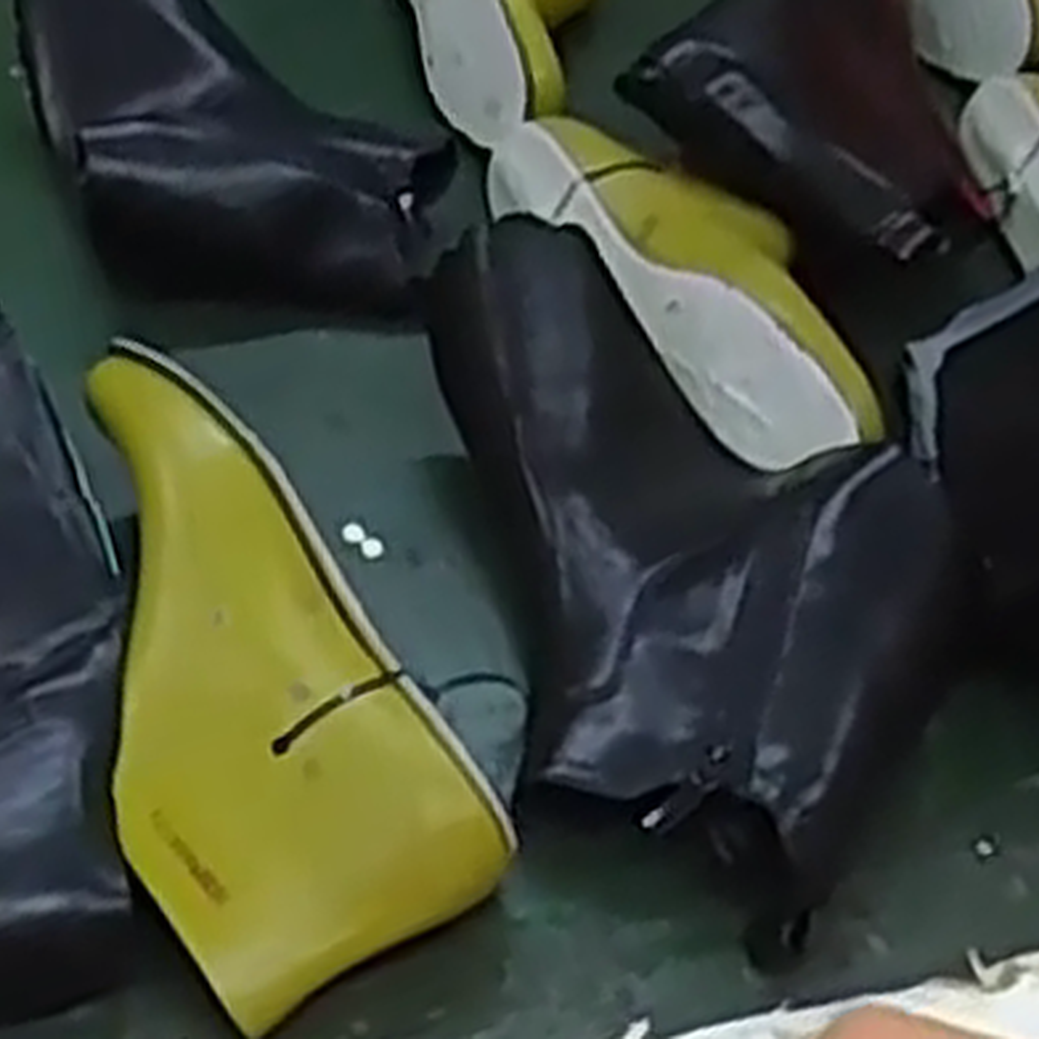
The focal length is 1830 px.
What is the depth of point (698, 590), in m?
0.590
